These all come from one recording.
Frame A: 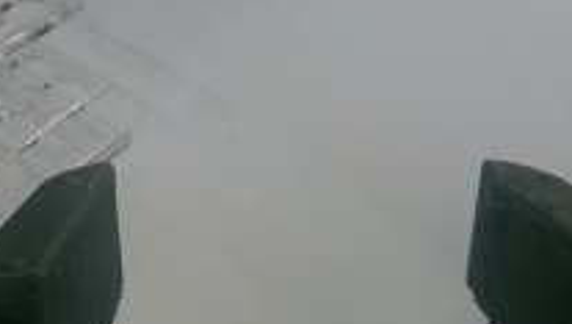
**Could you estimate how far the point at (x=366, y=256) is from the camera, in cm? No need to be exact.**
22 cm

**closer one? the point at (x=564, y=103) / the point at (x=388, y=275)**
the point at (x=388, y=275)

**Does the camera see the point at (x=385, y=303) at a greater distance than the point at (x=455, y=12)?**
no

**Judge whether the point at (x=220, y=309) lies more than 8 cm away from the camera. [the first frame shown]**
yes

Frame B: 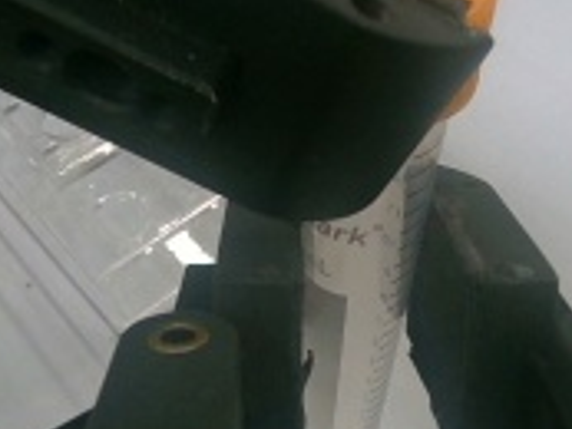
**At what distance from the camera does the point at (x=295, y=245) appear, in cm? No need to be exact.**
8 cm

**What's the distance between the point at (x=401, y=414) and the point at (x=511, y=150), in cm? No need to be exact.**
10 cm

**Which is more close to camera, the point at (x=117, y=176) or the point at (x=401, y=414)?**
the point at (x=401, y=414)

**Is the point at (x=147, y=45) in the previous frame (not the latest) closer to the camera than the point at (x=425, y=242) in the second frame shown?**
no

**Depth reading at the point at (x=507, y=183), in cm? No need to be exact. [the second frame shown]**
24 cm

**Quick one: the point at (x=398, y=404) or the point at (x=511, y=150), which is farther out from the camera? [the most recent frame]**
the point at (x=511, y=150)

